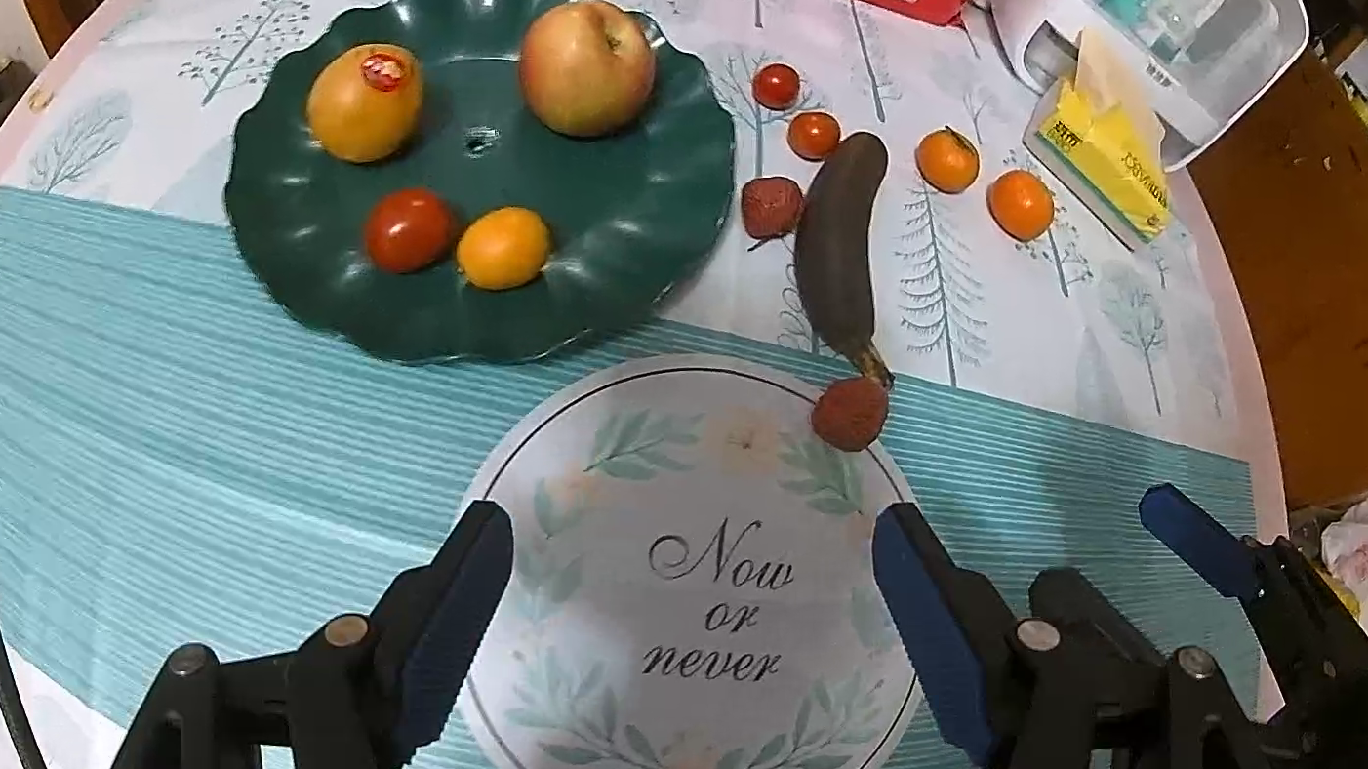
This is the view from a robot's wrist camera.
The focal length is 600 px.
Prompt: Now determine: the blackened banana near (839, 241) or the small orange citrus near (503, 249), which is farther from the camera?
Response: the blackened banana

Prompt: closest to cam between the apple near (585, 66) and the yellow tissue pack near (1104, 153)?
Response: the apple

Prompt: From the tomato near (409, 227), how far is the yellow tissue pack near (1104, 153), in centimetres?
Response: 46.1 centimetres

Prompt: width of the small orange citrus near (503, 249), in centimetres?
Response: 3.8 centimetres

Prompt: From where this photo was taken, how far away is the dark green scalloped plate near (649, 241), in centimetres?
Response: 25.3 centimetres

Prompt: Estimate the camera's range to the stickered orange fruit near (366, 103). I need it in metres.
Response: 0.208 metres

